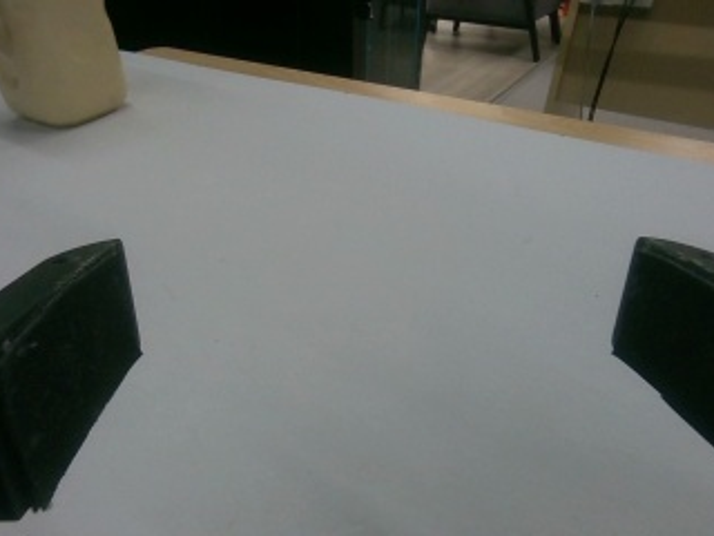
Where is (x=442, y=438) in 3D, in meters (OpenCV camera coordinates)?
(0.030, 0.060, 0.173)

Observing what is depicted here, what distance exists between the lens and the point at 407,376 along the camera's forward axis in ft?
0.640

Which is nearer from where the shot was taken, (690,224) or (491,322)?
(491,322)

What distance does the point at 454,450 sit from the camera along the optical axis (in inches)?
6.67

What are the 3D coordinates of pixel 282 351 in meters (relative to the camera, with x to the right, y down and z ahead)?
(-0.032, 0.036, 0.205)

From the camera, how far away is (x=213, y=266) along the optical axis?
0.826 ft

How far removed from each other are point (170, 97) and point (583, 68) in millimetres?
1333

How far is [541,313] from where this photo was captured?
224mm

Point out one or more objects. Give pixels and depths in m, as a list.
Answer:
- cup (52, 56): 0.365 m

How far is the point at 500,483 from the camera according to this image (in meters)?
0.160

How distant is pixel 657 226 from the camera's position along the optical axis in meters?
0.281

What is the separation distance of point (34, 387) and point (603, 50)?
1.616 metres

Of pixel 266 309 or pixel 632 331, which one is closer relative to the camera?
pixel 632 331

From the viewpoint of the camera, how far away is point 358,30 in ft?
5.167

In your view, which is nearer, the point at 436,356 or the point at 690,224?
the point at 436,356

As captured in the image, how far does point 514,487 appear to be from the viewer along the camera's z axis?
158mm

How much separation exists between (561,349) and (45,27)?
41.2 centimetres

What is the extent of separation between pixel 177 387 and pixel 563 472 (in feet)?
0.473
